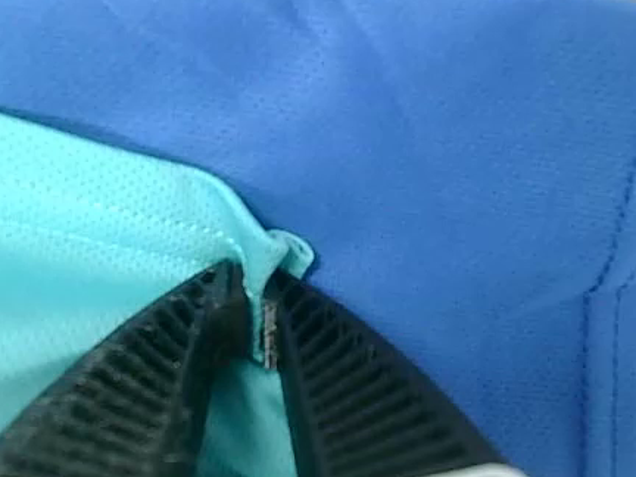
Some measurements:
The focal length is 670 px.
Prompt: Is the separation between the blue shirt at (461, 114) and the camera under 30 centimeters?
A. No B. Yes
Response: B

Prompt: Is the surface at (449, 296) nearer the camera than the surface at (133, 396), or is it the reverse?
A. the surface at (449, 296) B. the surface at (133, 396)
Response: B

Prompt: I need the actual distance from the surface at (602, 451) to the blue shirt at (461, 114), not the on-screen one.
A. 8 centimeters B. 16 centimeters C. 33 centimeters
Response: A

Prompt: Which one is deeper in the image, the surface at (280, 90) or the surface at (33, 458)?
A. the surface at (280, 90) B. the surface at (33, 458)
Response: A

